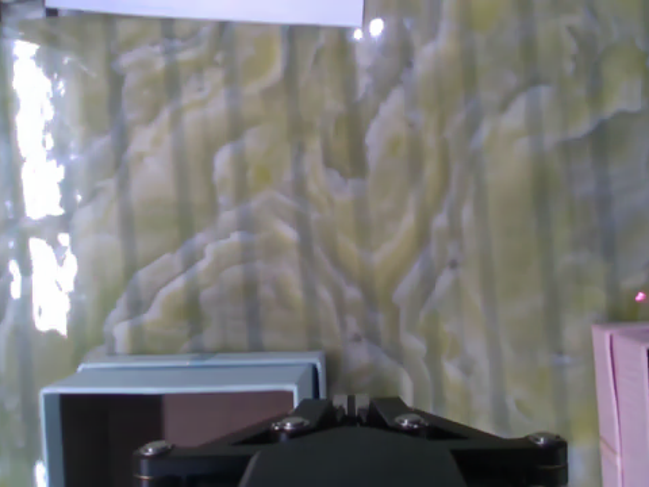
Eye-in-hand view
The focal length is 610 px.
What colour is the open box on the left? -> The open box is light blue.
Find the distance between the surface at (x=333, y=267) and the camera. (Unit: inches) -> 16.1 in.
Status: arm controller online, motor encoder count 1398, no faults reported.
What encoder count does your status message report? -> The reported motor encoder count is 1398.
From this vantage point, how far off is the surface at (x=400, y=328)? (Unit: inches) -> 16.0 in.
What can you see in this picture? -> I see an open light blue box and part of a pink box on a shiny surface with a yellowish-green and white marbled pattern, with my black gripper at the bottom edge.
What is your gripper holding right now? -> Nothing that I can see.
Depth of the pink box @ (x=623, y=392) from the viewer? (Unit: inches) -> 13.6 in.
depth of the blue box @ (x=184, y=372)
(Unit: inches) -> 15.0 in.
